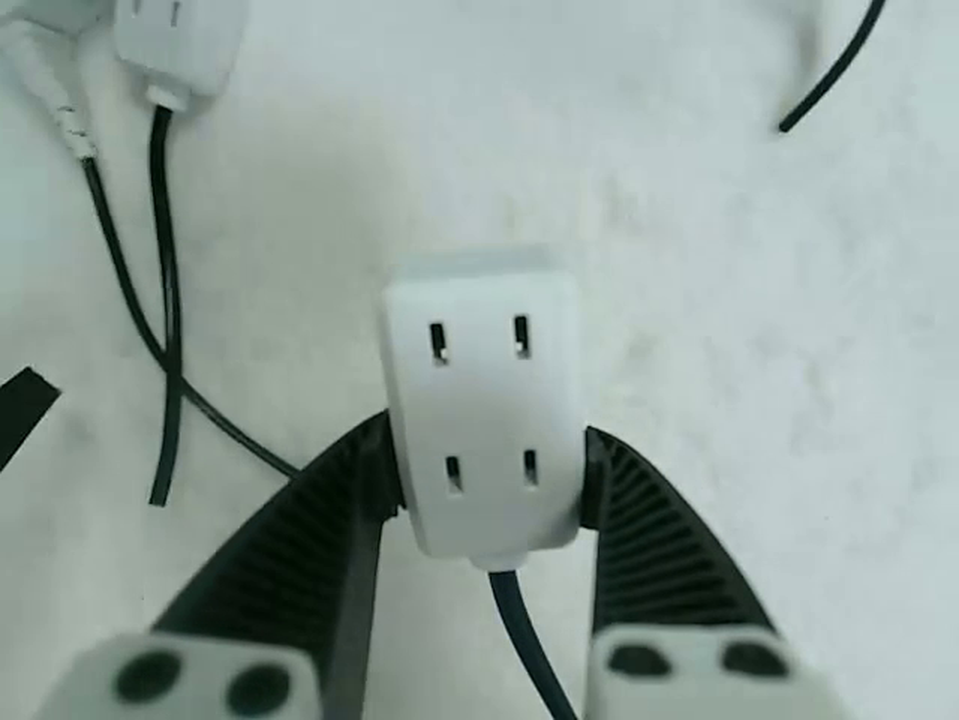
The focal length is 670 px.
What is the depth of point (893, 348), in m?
0.20
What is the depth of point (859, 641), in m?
0.21
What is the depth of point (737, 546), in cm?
21.6
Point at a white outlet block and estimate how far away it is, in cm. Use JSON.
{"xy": [483, 407], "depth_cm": 11.4}
